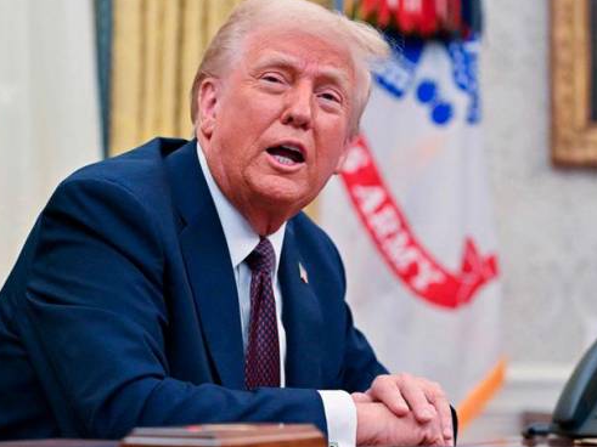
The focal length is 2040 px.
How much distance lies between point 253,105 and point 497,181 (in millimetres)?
4207

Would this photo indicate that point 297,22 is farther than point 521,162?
No

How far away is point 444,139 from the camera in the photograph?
23.5 feet

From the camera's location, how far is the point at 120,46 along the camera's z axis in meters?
6.62

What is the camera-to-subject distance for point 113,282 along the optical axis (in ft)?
11.0

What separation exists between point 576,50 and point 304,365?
428 centimetres

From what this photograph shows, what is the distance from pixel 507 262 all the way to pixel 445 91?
43.9 inches

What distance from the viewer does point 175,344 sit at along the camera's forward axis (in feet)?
11.6

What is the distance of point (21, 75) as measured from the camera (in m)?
6.16

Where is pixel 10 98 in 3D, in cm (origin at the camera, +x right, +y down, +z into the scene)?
(-87, -38, 614)

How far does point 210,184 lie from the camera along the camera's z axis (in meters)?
3.95

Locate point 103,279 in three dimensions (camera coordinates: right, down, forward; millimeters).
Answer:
(-321, 93, 3355)

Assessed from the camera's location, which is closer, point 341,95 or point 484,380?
point 341,95

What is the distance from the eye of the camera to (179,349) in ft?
11.5

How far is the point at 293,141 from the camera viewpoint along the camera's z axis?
154 inches

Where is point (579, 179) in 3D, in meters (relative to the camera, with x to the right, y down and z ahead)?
(1.10, -0.17, 8.00)

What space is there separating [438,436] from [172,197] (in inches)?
30.4

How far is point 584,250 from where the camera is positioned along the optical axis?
8.01 meters

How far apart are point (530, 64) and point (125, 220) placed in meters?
4.71

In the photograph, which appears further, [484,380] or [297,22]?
[484,380]

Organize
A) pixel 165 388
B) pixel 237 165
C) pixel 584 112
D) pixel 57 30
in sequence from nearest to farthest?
pixel 165 388 < pixel 237 165 < pixel 57 30 < pixel 584 112

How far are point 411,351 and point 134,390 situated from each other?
13.7 ft

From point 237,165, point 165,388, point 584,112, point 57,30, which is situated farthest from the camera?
point 584,112
